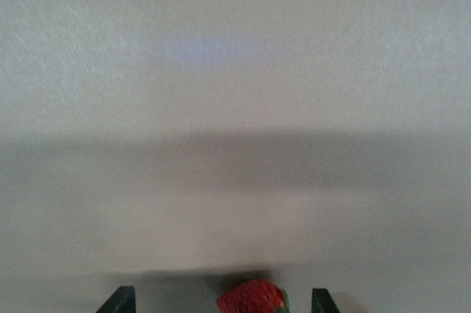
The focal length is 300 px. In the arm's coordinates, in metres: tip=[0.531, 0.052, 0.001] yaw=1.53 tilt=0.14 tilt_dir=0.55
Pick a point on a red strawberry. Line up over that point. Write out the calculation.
Red strawberry: at (255, 307)
Going straight down, the gripper lands at: (226, 294)
Offset right in the image ≈ 0.015 m
Offset up in the image ≈ -0.001 m
Image right, in the arm's axes = (cos(yaw), sin(yaw)) = (cos(1.53), sin(1.53)) = (0.041, 0.999)
Image up, in the arm's axes = (-sin(yaw), cos(yaw)) = (-0.999, 0.041)
Move = offset right × image right + offset up × image up = 0.015 × (0.041, 0.999) + (-0.001) × (-0.999, 0.041) = (0.002, 0.015) m
New position = tip + move = (0.531, 0.052) + (0.002, 0.015) = (0.533, 0.067) m
Length of the move = √(0.002² + 0.015²) = 0.015 m
Lined up to begin with (within 0.02 m)? 0.015 < 0.02, so yes
